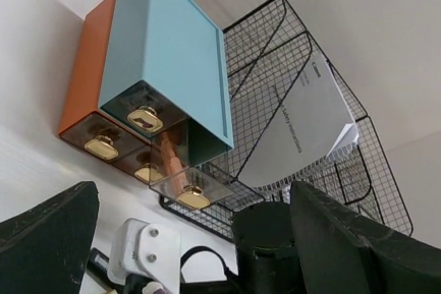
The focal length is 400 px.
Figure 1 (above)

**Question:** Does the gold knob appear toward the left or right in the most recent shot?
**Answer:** left

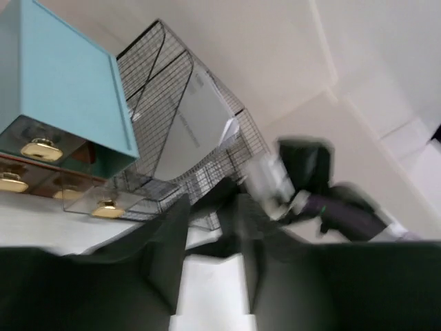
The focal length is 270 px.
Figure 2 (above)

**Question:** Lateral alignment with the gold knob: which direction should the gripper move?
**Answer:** left

